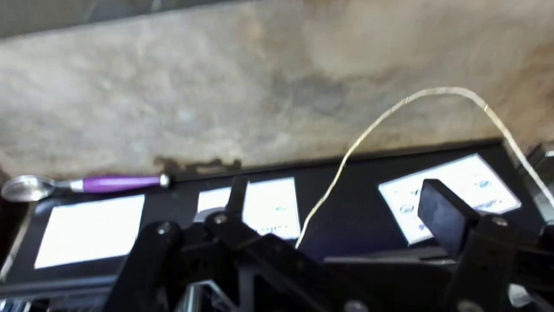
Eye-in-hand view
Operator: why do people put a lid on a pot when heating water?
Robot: It traps heat and steam, so the water boils sooner and uses less energy.
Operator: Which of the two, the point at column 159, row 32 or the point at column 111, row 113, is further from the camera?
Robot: the point at column 111, row 113
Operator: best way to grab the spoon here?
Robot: Close the gripper across the middle of its handle and lift it straight up so it doesn't catch on the wall.
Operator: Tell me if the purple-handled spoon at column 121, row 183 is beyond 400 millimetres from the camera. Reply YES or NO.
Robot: NO
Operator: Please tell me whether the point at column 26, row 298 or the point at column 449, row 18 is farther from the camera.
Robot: the point at column 26, row 298
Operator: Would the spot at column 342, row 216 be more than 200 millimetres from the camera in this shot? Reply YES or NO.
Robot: YES
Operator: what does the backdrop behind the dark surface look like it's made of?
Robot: It looks like stone or bare concrete, with a mottled grey and brown finish.
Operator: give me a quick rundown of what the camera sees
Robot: A dark surface runs along a mottled grey-brown wall, with white sheets laid out on it and a purple-handled spoon at the left. A pale cord arches up against the wall on the right. Black gripper parts fill the bottom edge, and the image is a bit blurry.
